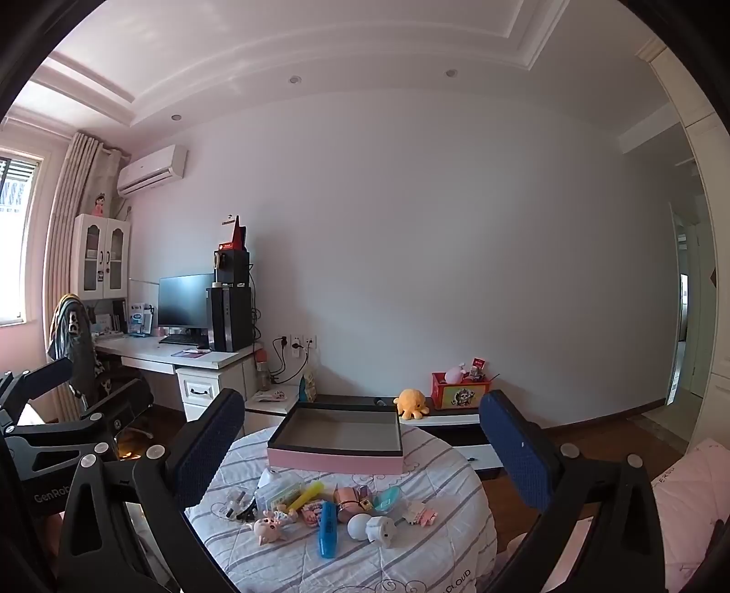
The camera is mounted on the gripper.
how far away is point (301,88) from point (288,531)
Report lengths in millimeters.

2350

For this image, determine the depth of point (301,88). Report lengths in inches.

61.0

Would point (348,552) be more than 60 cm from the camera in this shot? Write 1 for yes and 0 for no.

0

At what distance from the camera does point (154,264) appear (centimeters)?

184.6

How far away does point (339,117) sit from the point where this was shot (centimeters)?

164.8

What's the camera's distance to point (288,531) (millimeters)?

328

